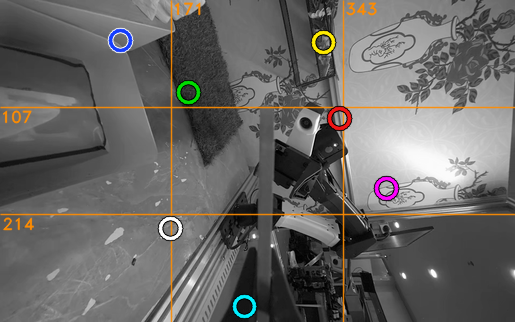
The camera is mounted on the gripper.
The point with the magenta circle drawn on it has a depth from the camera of 0.749 m.
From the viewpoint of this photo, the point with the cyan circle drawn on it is 0.061 m away.
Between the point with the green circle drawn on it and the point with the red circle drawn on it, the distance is 0.551 m.
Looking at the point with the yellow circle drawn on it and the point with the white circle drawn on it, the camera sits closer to the point with the white circle drawn on it.
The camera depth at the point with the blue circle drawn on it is 0.256 m.
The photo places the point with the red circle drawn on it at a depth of 0.697 m.
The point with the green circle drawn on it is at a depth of 0.437 m.
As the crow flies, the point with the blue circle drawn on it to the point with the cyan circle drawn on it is 0.340 m.
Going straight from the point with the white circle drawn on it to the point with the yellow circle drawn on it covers 0.632 m.
